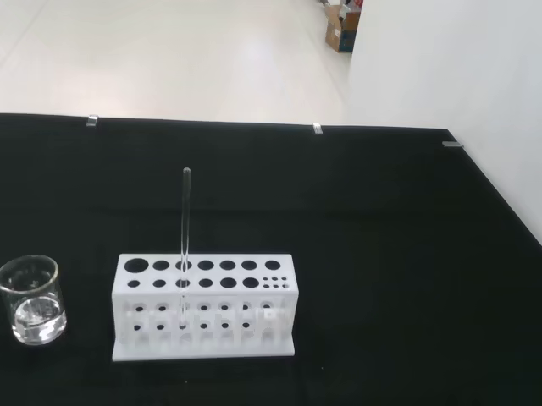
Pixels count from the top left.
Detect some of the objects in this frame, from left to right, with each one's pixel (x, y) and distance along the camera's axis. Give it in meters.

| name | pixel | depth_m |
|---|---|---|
| glass beaker | [30, 288] | 0.662 |
| glass stirring rod | [186, 172] | 0.565 |
| brown cardboard box | [340, 35] | 3.621 |

